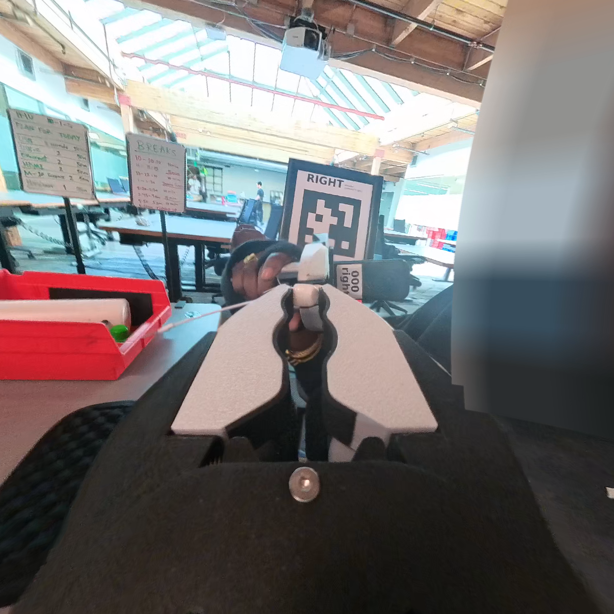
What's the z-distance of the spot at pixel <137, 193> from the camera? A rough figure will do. Maybe 128 cm.
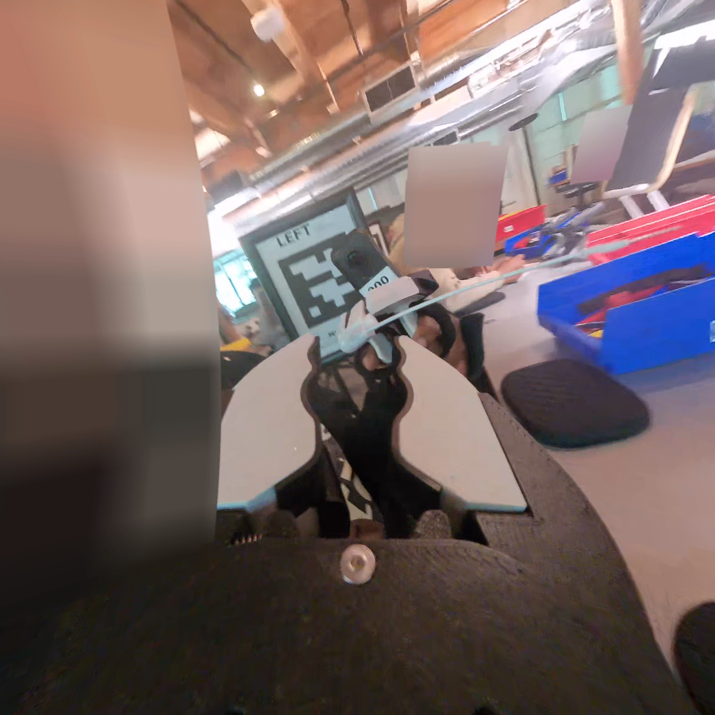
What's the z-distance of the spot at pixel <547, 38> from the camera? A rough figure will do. Maybe 434 cm.
